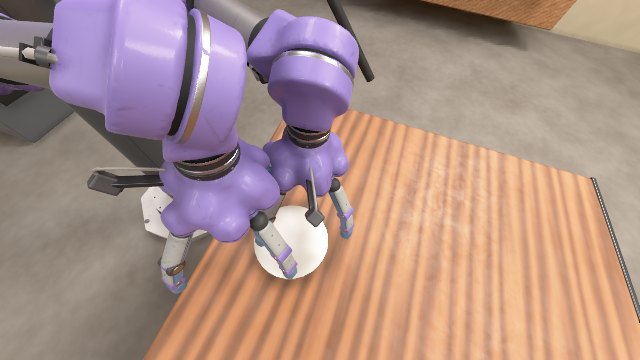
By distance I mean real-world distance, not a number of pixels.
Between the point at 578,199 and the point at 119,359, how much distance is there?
5.849 ft

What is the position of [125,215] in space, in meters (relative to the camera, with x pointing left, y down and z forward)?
(1.105, 0.202, 1.310)

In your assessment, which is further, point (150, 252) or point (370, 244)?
point (150, 252)

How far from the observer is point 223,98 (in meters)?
0.14

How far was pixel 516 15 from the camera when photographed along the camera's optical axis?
225.7 centimetres

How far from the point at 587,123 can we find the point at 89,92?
10.224 ft

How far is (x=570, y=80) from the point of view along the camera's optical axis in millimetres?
2311

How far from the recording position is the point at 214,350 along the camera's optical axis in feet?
1.38

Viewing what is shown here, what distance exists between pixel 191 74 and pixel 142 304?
140.9cm

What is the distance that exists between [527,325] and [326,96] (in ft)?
2.05

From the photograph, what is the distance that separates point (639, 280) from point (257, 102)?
2689mm

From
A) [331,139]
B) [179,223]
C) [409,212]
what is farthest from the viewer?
[409,212]

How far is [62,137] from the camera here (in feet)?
5.05

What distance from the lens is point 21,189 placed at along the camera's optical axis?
1.34 m

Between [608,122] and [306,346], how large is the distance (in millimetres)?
3129

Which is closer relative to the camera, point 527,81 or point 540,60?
point 527,81

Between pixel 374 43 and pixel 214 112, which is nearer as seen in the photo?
pixel 214 112

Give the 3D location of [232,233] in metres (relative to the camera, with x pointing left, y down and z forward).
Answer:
(0.088, 0.054, 0.233)

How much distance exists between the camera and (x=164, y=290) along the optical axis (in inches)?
44.86

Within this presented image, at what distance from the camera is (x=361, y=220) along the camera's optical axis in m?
0.57

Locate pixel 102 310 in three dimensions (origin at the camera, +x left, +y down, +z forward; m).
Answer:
(1.019, 0.611, 1.080)

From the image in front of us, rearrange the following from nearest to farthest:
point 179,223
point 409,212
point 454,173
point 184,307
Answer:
point 179,223 < point 184,307 < point 409,212 < point 454,173

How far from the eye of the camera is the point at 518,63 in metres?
2.40
